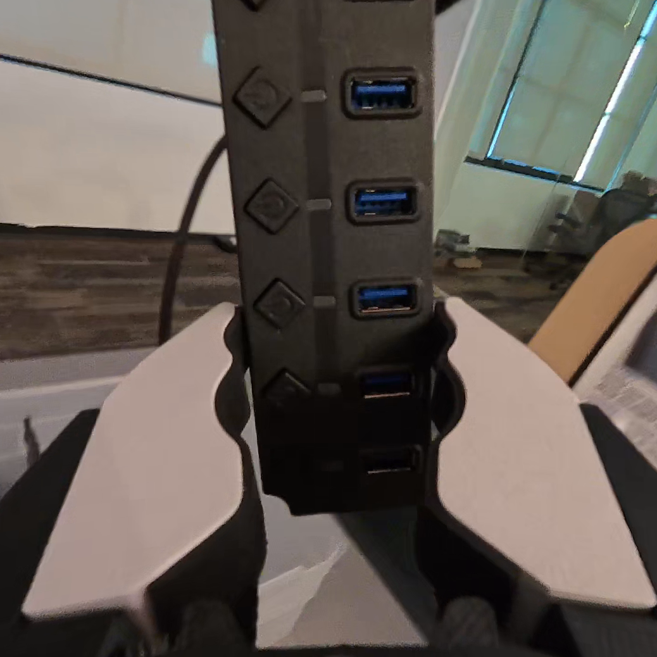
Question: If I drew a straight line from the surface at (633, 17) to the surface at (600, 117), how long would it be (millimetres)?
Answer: 819 mm

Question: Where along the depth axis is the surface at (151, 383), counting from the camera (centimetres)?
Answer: 9.9 cm

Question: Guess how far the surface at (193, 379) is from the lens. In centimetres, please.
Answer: 9.9 cm

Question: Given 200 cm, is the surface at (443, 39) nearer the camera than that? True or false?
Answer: false

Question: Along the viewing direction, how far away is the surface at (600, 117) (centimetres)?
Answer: 482.7 cm

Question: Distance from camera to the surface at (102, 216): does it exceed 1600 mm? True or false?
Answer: true

